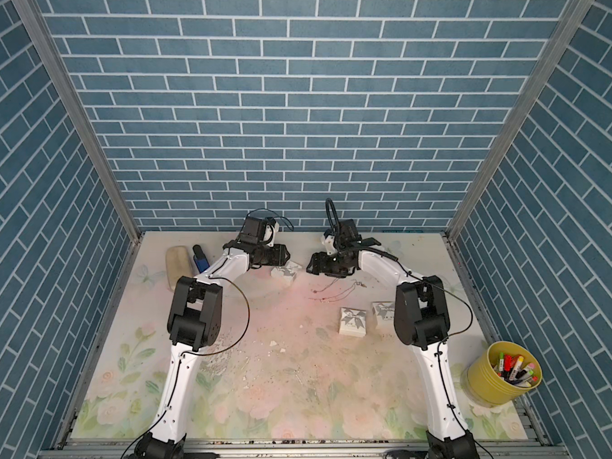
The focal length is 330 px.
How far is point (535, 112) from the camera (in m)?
0.885
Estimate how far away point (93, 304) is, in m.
1.009
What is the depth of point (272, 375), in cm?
89.9
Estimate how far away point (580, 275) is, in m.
0.738
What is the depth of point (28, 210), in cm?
74.2
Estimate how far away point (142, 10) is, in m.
0.743
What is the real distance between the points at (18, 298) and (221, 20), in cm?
75.9
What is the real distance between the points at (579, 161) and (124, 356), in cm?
121.7
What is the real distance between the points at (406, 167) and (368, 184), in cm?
12.6
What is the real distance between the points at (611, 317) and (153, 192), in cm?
124.4
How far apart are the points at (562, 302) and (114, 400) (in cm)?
112.5
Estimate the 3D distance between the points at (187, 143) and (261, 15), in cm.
39.2
